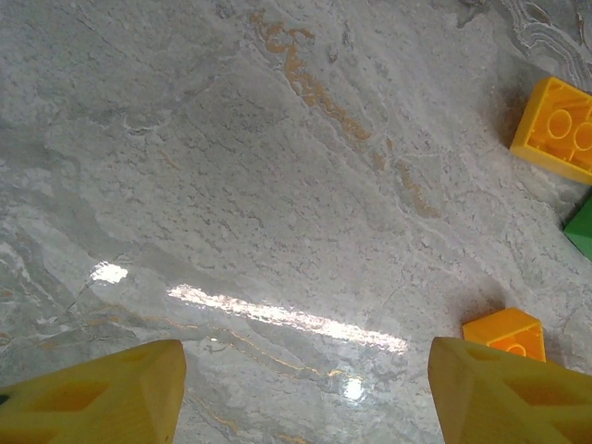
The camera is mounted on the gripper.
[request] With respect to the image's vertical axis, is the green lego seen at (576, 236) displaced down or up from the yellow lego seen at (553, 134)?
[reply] down
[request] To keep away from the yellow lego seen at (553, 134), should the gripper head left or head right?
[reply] left
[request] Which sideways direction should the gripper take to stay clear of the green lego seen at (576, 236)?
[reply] left
